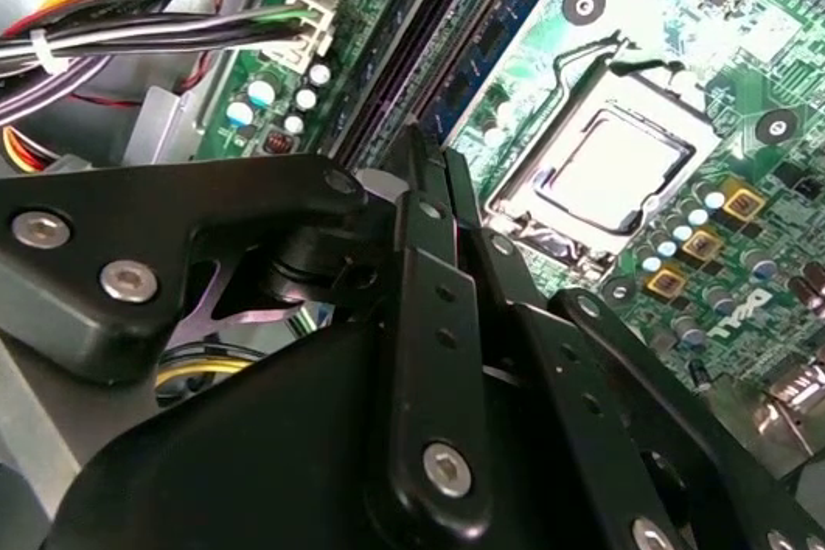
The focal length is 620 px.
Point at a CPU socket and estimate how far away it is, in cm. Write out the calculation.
Position in the image: (622, 148)
Endpoints: (531, 245), (669, 91)
Apparent span = √((669 - 531)² + (245 - 91)²) = 207 px
Real span ≈ 6.5 cm
Distance from the camera = focal length · real span / apparent span = 620 · 6.5 / 207 = 19.5 cm
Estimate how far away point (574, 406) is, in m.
0.08
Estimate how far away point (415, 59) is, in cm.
17.7
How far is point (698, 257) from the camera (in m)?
0.21
